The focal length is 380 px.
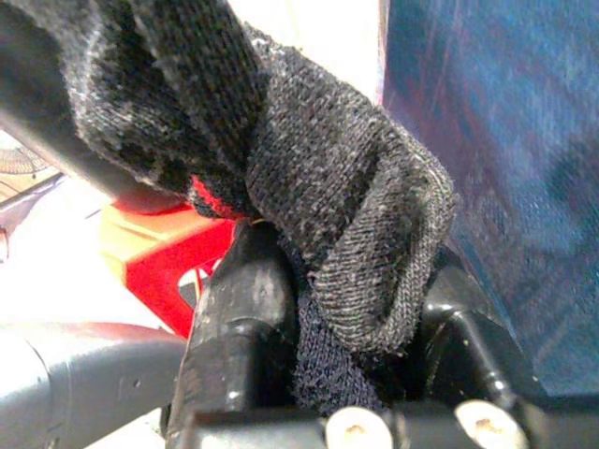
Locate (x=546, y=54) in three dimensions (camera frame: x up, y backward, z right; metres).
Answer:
(0.058, -0.133, 0.087)

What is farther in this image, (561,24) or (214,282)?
(561,24)

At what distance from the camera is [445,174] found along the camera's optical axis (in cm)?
6.0

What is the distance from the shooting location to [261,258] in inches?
2.58

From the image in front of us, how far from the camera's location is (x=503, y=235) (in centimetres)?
20.5

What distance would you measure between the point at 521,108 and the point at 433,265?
5.01 inches

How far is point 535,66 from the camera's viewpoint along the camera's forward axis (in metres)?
0.140

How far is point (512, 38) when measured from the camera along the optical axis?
0.496ft

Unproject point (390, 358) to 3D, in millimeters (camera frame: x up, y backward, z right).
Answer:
(-22, -61, 15)

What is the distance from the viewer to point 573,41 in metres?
0.120

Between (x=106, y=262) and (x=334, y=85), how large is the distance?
0.398 metres

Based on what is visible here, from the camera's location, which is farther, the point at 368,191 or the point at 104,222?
the point at 104,222

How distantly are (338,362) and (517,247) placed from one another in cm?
16.8

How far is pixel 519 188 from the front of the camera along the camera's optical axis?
0.577 feet

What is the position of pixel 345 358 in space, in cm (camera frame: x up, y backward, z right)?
(-2.3, -6.2, 0.8)

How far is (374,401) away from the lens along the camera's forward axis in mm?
63

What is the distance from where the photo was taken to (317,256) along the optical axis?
5.9 centimetres

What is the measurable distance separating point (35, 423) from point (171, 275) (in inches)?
6.99

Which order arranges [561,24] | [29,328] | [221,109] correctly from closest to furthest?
[221,109], [561,24], [29,328]

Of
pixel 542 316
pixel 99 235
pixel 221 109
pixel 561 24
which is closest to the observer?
pixel 221 109

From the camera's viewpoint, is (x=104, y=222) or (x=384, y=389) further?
(x=104, y=222)

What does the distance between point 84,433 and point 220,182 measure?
0.291 metres
